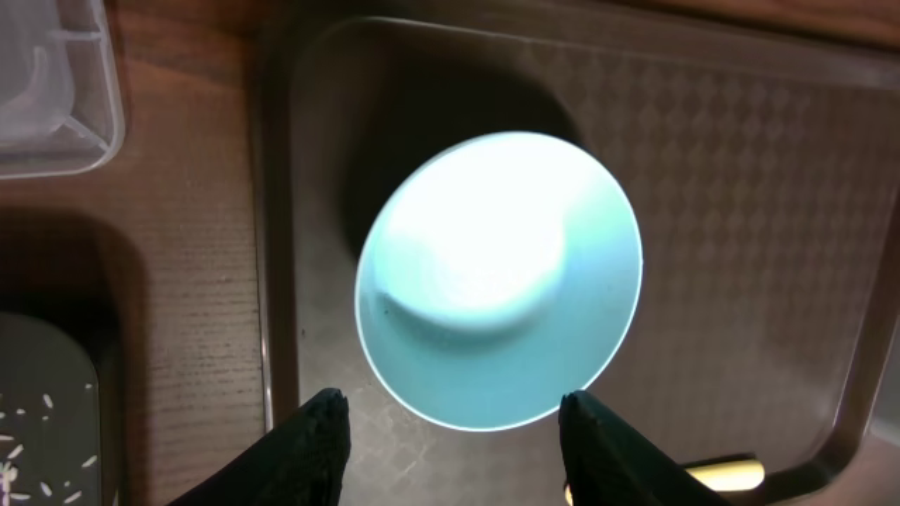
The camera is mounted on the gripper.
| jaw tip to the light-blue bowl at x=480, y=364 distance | 12cm |
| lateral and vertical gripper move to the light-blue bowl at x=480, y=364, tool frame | right: 1cm and down: 7cm |
